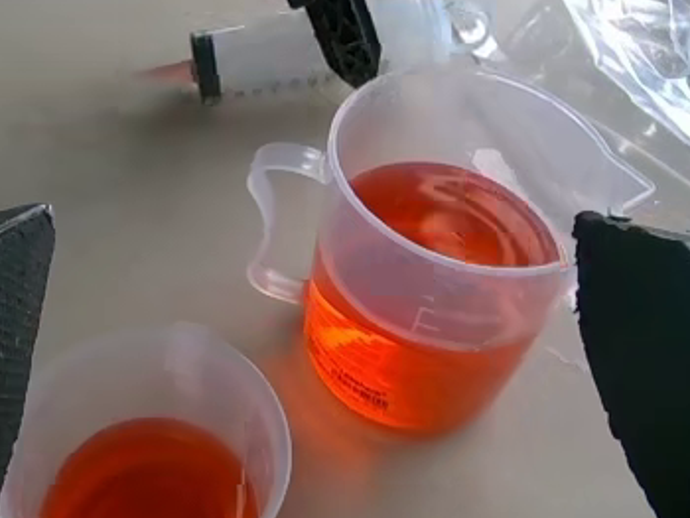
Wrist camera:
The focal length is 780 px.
- In terms of depth, which comes first from the camera: the spot at [635, 448] or the spot at [468, 434]?
= spot at [635, 448]
- Answer this for the image: the spot at [355, 422] closer to the camera than the spot at [288, 73]? True or false?
= True
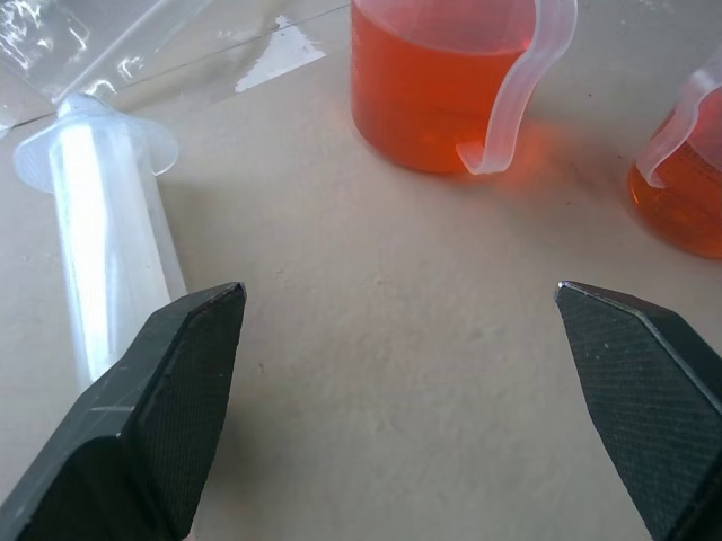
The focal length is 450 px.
- In terms of depth, which comes first from the camera: the spot at [613, 216] or the spot at [27, 294]?
= spot at [27, 294]
- Answer this for the image: the spot at [671, 244] closer to the camera than the spot at [715, 138]? True or false?
= False
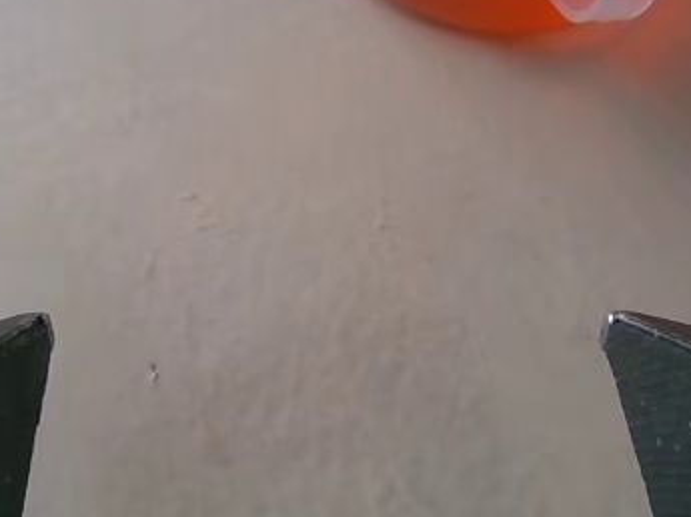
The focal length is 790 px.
- In terms of depth, which comes first from the camera: the spot at [685, 341] or the spot at [387, 209]?
= spot at [685, 341]
- Answer this for the image: the spot at [61, 55] closer to the camera than the spot at [7, 295]? True or false?
= False
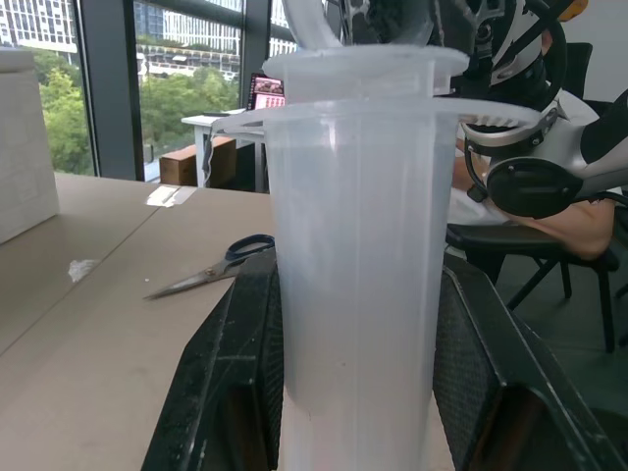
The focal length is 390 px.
- In terms of depth, which comes first from the camera: the spot at [266, 308] or the spot at [482, 134]?
= spot at [266, 308]
- Answer this for the image: the spot at [8, 446] closer to the camera than the spot at [286, 279]? True or false?
= False
